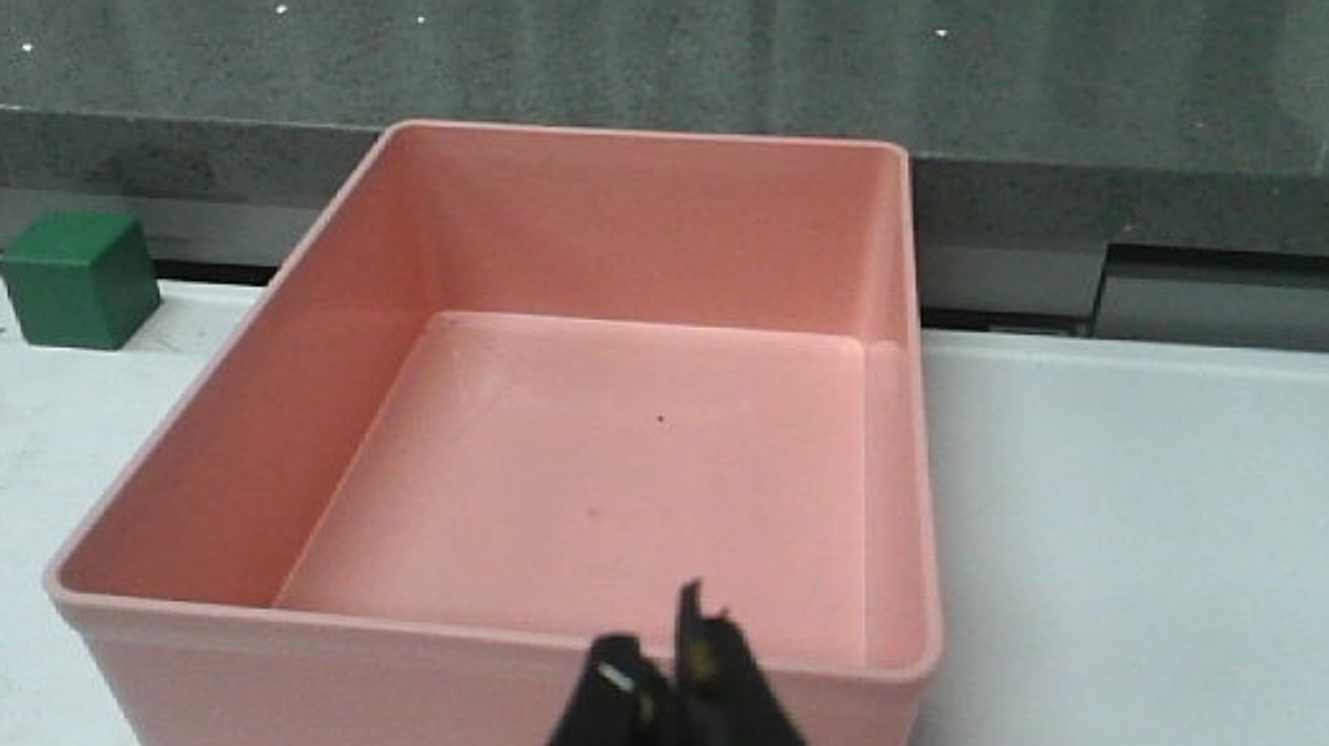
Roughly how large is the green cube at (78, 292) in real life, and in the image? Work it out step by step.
True size ≈ 6.4 cm
Edge pixels: (78, 214), (78, 346)
Size in the image = 346 - 214 = 132 px
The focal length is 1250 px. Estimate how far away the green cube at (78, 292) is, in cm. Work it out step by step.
Depth = focal length · true size / size in the image = 1250 · 6.4 / 132 = 60.6 cm
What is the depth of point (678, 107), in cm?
61.5
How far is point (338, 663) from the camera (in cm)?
33.0
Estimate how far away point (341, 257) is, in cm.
50.9
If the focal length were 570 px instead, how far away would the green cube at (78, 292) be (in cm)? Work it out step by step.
Depth = focal length · true size / size in the image = 570 · 6.4 / 132 = 27.6 cm
